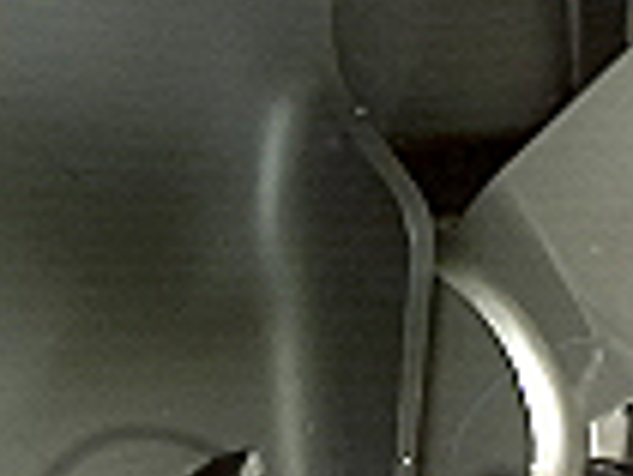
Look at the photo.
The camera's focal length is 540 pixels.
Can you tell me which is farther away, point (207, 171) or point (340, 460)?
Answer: point (340, 460)
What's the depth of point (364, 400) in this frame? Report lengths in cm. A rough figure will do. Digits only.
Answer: 20
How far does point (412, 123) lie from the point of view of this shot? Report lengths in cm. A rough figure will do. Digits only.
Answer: 26
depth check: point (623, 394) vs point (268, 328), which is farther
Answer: point (268, 328)
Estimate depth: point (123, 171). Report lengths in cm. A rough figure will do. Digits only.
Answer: 16
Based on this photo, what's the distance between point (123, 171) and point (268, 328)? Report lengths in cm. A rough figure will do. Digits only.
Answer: 7
